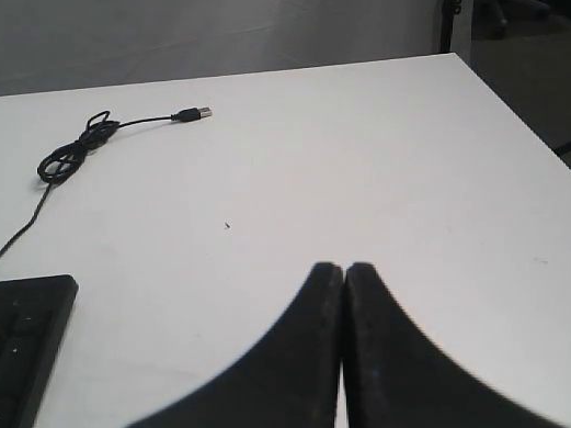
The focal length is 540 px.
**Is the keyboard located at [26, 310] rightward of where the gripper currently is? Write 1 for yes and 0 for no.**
0

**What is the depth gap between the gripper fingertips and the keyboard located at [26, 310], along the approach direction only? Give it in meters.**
About 0.179 meters

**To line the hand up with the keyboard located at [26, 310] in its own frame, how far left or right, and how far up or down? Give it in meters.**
Left: 0.184 meters, then down: 0.113 meters

